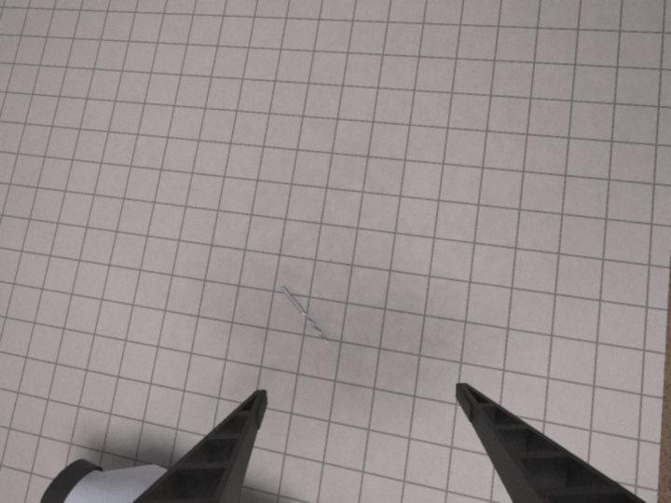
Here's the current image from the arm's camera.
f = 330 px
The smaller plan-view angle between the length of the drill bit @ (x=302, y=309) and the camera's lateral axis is 49 degrees.
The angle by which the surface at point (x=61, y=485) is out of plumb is 51 degrees.
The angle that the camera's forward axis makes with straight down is 10 degrees.
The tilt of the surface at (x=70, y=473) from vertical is 26 degrees.
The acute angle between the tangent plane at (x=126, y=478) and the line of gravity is 12 degrees.
